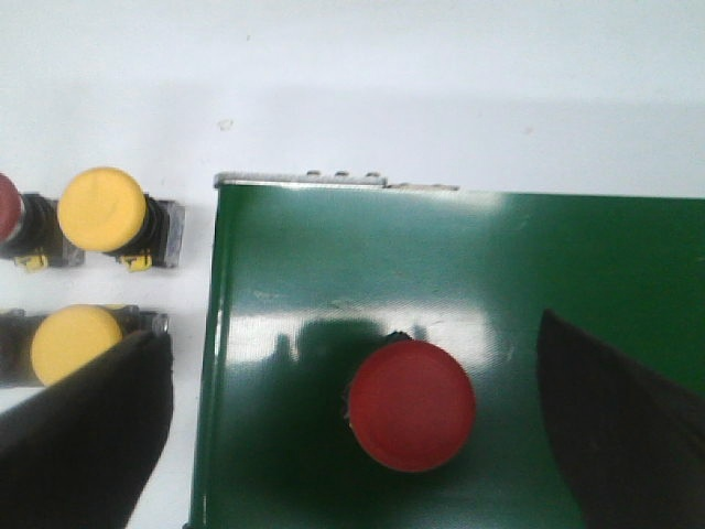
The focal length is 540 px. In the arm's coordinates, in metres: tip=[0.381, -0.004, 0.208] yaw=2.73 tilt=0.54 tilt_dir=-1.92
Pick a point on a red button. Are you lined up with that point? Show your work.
Red button: pixel (410, 405)
Going straight down, the gripper lands at: (352, 384)
Gap right in the image ~ 0.016 m
Gap up in the image ~ -0.004 m
Image right, in the arm's axes = (cos(yaw), sin(yaw)) = (cos(2.73), sin(2.73)) = (-0.916, 0.400)
Image up, in the arm's axes = (-sin(yaw), cos(yaw)) = (-0.400, -0.916)
Move = gap right * image right + gap up * image up = 0.016 * (-0.916, 0.400) + (-0.004) * (-0.400, -0.916) = (-0.013, 0.010) m
Target = tip + move = (0.381, -0.004) + (-0.013, 0.010) = (0.368, 0.006) m
Length of the move = sqrt((-0.013)**2 + 0.010**2) = 0.016 m
Lined up (within 0.02 m)? 0.016 < 0.02, so yes
